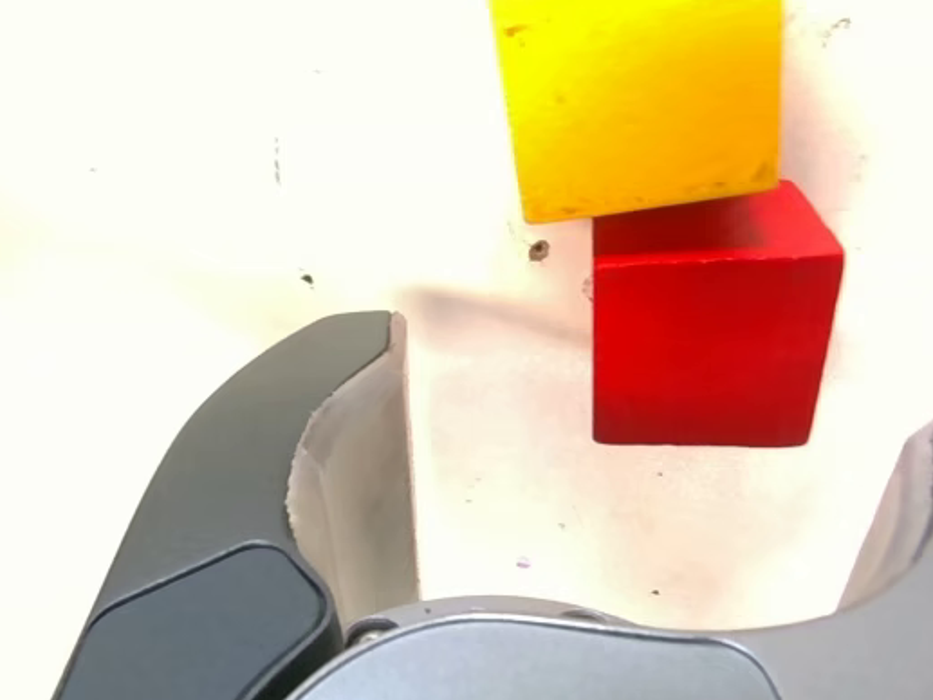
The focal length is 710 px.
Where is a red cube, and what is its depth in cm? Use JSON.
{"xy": [711, 322], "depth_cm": 12.4}
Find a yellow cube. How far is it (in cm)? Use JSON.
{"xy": [637, 80], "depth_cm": 10.7}
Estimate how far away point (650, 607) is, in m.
0.22
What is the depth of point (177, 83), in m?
0.17
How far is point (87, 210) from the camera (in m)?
0.19
